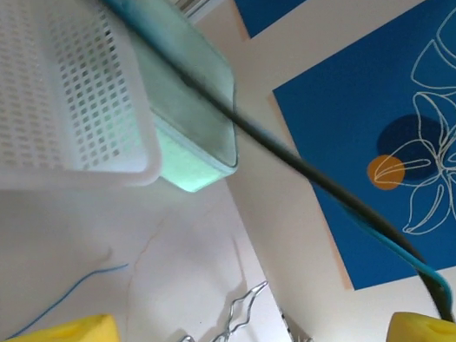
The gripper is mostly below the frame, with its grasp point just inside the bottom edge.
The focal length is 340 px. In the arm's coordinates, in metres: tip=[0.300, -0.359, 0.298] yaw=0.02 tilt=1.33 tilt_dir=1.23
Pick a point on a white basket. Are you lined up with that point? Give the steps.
White basket: pixel (60, 116)
Going straight down, the gripper lands: left of the picture
Gap right in the picture ≈ -0.015 m (measured parallel to the ground, though from here the point appears right of the landing spot)
Gap up in the picture ≈ 0.290 m
Picture right, in the arm's axes = (cos(yaw), sin(yaw)) = (cos(0.02), sin(0.02)) = (1.000, 0.020)
Picture up, in the arm's axes = (-sin(yaw), cos(yaw)) = (-0.020, 1.000)
Move = gap right * picture right + gap up * picture up = -0.015 * (1.000, 0.020) + 0.290 * (-0.020, 1.000) = (-0.021, 0.290) m
Target = tip + move = (0.300, -0.359) + (-0.021, 0.290) = (0.279, -0.069) m
Length of the move = sqrt((-0.021)^2 + 0.290^2) = 0.291 m
Lined up (within 0.02 m)? 0.291 >= 0.02, so no
